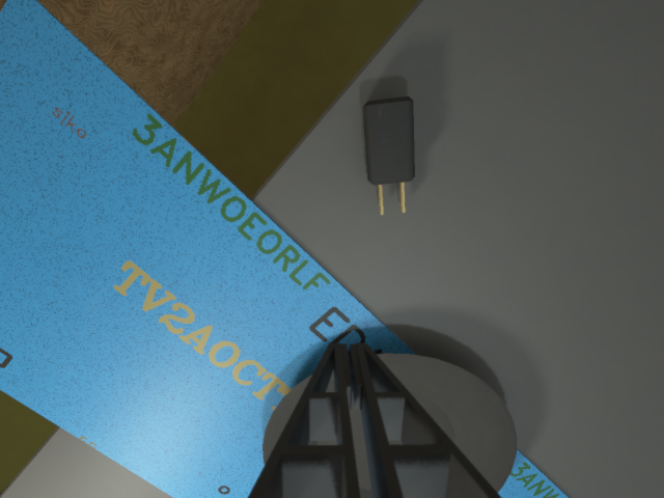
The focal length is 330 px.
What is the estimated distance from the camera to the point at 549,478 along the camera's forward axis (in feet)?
0.933

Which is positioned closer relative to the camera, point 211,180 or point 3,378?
point 211,180

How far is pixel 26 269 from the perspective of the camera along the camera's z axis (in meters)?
0.226

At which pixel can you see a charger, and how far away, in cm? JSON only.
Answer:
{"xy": [389, 143], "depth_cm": 17.8}

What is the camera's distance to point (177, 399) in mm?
262

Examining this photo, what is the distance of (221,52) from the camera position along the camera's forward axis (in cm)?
77.6

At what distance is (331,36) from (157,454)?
2.805 feet

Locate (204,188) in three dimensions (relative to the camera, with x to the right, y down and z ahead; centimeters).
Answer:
(-7.8, -3.7, 20.5)

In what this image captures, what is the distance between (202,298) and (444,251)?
0.167 metres

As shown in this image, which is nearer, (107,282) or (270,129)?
(107,282)

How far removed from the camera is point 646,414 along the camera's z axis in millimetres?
259

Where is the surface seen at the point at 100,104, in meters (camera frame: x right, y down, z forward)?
(-0.133, -0.083, 0.190)

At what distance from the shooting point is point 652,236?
21.0 centimetres

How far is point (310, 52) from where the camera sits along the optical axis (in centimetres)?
79.5

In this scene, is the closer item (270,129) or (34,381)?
(34,381)

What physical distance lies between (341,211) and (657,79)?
0.186 metres

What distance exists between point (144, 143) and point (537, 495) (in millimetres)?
413

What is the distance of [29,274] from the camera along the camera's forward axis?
22.7cm
